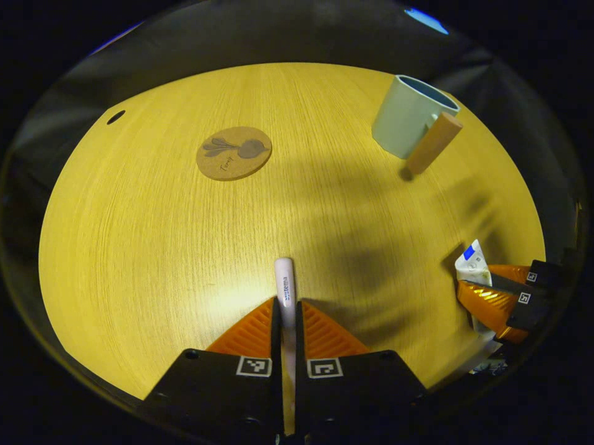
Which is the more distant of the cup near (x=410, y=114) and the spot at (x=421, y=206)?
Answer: The spot at (x=421, y=206).
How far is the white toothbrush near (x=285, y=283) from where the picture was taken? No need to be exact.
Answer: I'd say 14cm.
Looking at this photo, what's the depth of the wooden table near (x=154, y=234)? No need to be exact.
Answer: I'd say 15cm.
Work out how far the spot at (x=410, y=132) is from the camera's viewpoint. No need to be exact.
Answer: It's about 15cm away.
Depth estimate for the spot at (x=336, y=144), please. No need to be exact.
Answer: Approximately 19cm.
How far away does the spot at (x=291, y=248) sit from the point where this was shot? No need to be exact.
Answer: 15cm or so.
